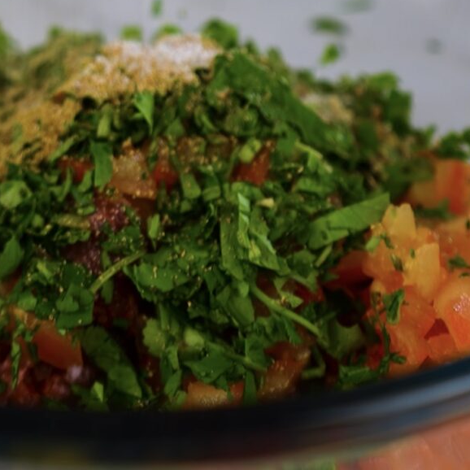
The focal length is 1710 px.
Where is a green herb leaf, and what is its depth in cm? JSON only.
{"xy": [346, 221], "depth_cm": 34.8}
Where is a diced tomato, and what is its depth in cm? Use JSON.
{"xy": [461, 311], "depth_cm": 32.8}
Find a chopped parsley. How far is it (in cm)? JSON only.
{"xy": [102, 228], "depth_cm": 34.8}
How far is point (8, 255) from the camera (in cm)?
34.5
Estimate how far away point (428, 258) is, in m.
0.338
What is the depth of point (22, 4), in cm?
46.6
